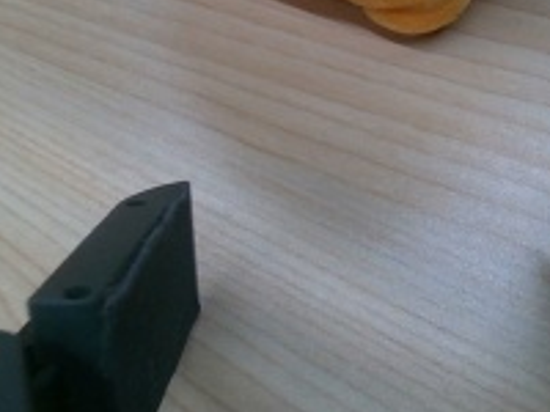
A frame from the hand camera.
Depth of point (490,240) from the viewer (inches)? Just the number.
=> 4.3
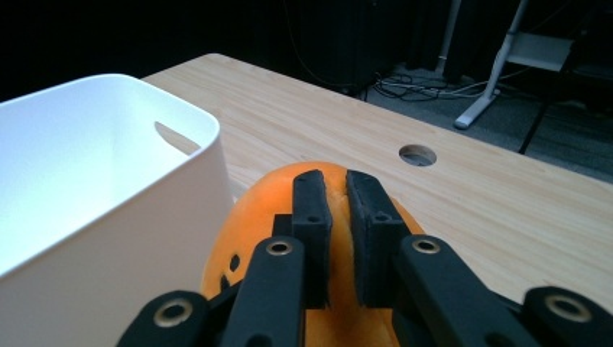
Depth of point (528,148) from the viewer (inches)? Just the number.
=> 59.1
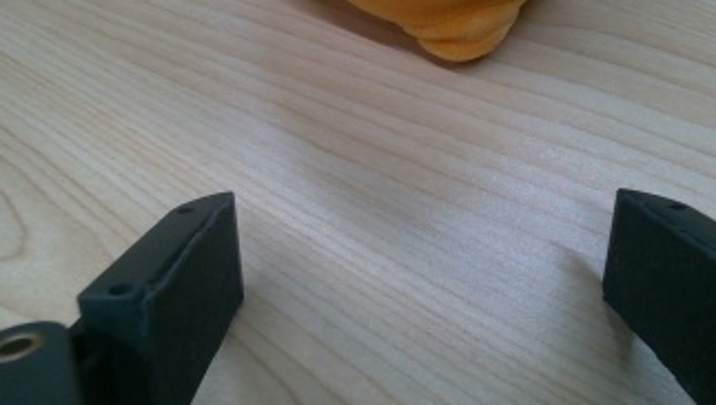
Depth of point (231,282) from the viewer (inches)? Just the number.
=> 3.4
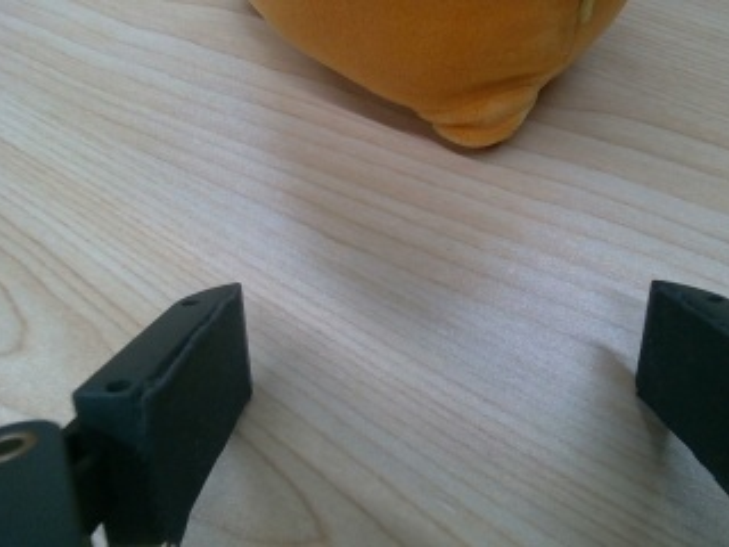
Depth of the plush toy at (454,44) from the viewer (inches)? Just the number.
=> 4.0
